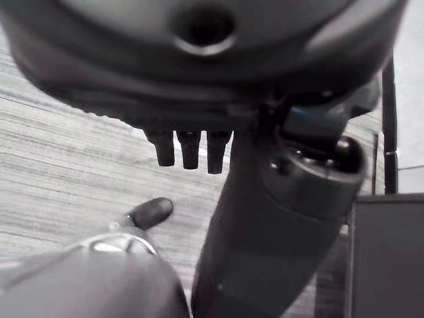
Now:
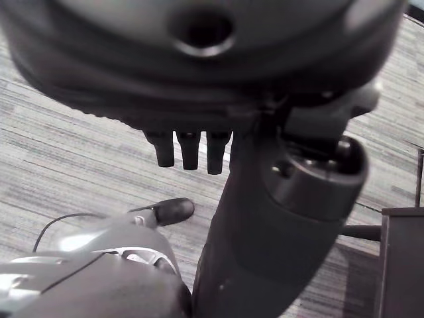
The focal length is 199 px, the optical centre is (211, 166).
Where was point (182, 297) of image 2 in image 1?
on the gripper
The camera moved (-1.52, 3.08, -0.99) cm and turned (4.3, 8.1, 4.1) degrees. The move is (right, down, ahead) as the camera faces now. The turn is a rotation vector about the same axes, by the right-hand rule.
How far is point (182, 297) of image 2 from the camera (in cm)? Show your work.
Same point in image 1: it moves with the camera, so can't triangulate
Estimated depth ≈ 7.9 cm
